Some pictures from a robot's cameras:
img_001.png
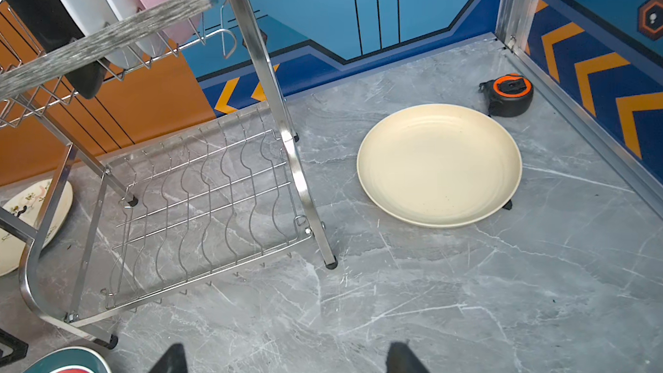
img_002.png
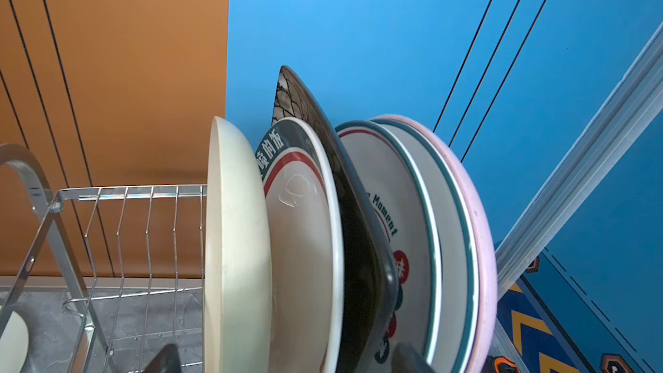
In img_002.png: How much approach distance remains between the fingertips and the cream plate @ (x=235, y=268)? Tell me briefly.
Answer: Around 0.041 m forward.
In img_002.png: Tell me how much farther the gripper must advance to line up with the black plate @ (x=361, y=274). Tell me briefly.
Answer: About 0.035 m.
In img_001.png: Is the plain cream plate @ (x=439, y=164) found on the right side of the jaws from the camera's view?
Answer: yes
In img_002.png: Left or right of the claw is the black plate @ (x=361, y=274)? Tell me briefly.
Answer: Confirmed: right.
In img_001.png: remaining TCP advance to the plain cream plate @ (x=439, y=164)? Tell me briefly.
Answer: Approx. 0.346 m.
